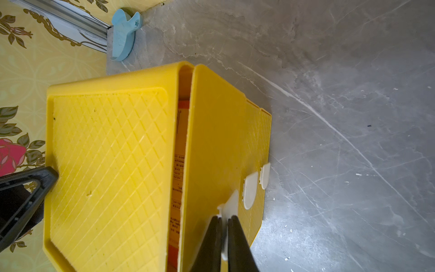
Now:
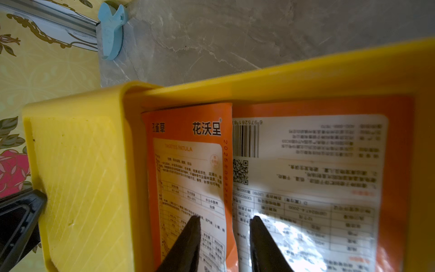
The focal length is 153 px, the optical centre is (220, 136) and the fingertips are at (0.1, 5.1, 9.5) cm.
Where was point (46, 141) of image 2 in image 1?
[71, 118]
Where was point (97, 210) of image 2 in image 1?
[125, 173]
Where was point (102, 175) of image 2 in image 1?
[138, 141]
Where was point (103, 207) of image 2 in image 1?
[134, 170]
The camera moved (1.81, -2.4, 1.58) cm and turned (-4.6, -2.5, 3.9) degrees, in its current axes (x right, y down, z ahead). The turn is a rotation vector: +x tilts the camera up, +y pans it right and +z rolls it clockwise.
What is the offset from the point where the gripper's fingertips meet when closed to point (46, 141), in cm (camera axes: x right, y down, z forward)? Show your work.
Same point in image 1: (71, 118)
Lens distortion: small
Corrected for the turn = (71, 118) rotated by (4.6, 2.5, -3.9) degrees = (81, 116)
Parallax in x = 81 − 46 = 35 px
Pixels from centre = 81 − 220 = -139 px
Depth = (focal length × move right − pixels from centre × move ahead) / parallax = (153 × 1.81 − (-139) × 1.58) / 35 = (276.93 − (-219.62)) / 35 = 496.55 / 35 = 14.2 cm
Right of the camera ≈ -16.3 cm
Down from the camera ≈ 0.4 cm
Offset = (right, down, depth) − fingertips = (-16.3, 0.4, 14.2) − (0.1, 5.1, 9.5) = (-16.4, -4.7, 4.7) cm
Would the fingertips close on that exact spot? no
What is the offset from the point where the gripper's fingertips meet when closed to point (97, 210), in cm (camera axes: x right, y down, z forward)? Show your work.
Same point in image 1: (125, 173)
Lens distortion: small
Corrected for the turn = (125, 173) rotated by (4.6, 2.5, -3.9) degrees = (138, 165)
Parallax in y = 165 − 210 = -45 px
Pixels from centre = 165 − 136 = 29 px
Depth = (focal length × move down − pixels from centre × move ahead) / parallax = (153 × (-2.4) − 29 × 1.58) / (-45) = (-367.2 − 45.82) / (-45) = -413.02 / (-45) = 9.2 cm
Right of the camera ≈ -7.4 cm
Down from the camera ≈ 4.1 cm
Offset = (right, down, depth) − fingertips = (-7.4, 4.1, 9.2) − (0.1, 5.1, 9.5) = (-7.5, -1.0, -0.3) cm
Would the fingertips close on that exact spot? no
